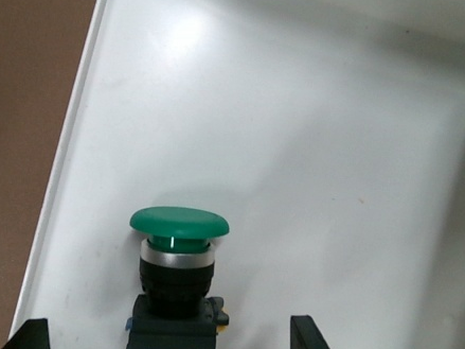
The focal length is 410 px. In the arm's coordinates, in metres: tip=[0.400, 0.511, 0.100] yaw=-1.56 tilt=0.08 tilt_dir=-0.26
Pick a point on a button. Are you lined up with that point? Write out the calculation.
Button: pixel (172, 308)
Spot straight below the gripper: (170, 326)
Gap right in the picture ≈ 0.002 m
Gap up in the picture ≈ 0.011 m
Picture right, in the arm's axes = (cos(yaw), sin(yaw)) = (cos(-1.56), sin(-1.56)) = (0.011, -1.000)
Picture up, in the arm's axes = (-sin(yaw), cos(yaw)) = (1.000, 0.011)
Move = gap right · picture right + gap up · picture up = 0.002 · (0.011, -1.000) + 0.011 · (1.000, 0.011) = (0.011, -0.002) m
Goal = tip + move = (0.400, 0.511) + (0.011, -0.002) = (0.411, 0.509) m
Length of the move = √(0.011² + (-0.002)²) = 0.011 m
Lined up (within 0.02 m)? 0.011 < 0.02, so yes
